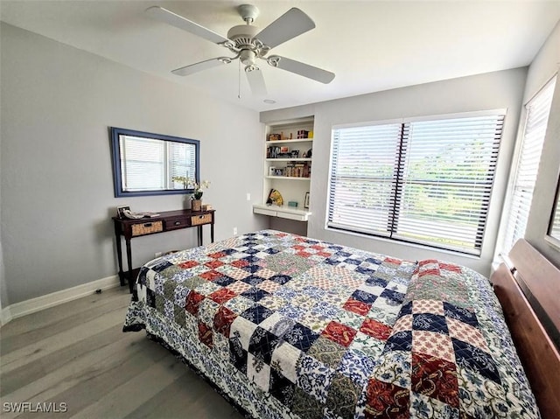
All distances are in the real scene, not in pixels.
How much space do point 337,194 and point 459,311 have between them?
2686 mm

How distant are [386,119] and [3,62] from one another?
383 centimetres

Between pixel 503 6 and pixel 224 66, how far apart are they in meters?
2.25

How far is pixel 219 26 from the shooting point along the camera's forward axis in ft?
5.99

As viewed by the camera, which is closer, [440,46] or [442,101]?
[440,46]

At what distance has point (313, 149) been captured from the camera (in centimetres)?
376

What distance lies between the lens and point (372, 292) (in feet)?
4.82

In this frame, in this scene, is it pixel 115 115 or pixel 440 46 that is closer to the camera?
pixel 440 46

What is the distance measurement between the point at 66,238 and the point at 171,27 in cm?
224

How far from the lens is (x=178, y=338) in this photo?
1512 millimetres

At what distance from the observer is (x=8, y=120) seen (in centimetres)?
198

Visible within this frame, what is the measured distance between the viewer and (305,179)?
13.5ft

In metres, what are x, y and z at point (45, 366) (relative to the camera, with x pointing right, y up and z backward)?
(-1.62, -1.09, -1.62)

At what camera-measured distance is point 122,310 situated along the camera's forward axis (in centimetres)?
230

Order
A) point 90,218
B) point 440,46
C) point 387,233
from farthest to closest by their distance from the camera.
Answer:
point 387,233, point 90,218, point 440,46

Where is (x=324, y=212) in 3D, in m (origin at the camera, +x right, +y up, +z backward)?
(0.71, -0.04, -3.74)

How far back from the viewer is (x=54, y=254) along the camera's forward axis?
2.32 meters

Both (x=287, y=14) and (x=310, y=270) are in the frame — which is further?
(x=310, y=270)

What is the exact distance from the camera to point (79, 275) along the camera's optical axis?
2498 mm

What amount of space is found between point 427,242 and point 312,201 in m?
1.69

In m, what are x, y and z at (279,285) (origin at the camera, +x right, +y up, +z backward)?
(0.00, -0.50, -1.53)

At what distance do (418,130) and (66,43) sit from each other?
382 centimetres

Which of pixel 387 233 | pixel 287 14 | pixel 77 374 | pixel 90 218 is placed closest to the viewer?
pixel 287 14
